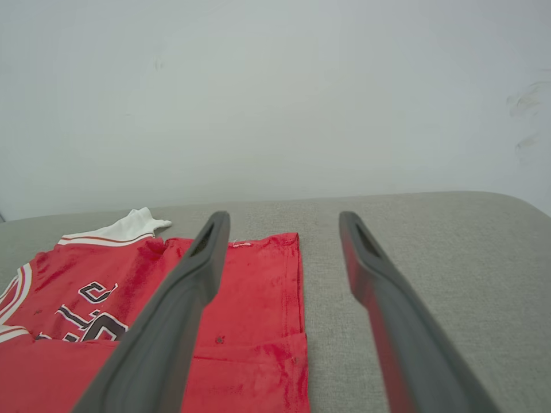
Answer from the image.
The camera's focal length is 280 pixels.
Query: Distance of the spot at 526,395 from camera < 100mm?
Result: No.
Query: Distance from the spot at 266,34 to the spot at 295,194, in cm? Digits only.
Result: 33.9
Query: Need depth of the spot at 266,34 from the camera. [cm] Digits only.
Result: 52.3
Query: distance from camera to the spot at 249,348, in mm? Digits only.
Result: 252
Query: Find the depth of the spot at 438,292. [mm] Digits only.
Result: 280
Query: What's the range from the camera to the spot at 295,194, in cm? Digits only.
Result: 67.7
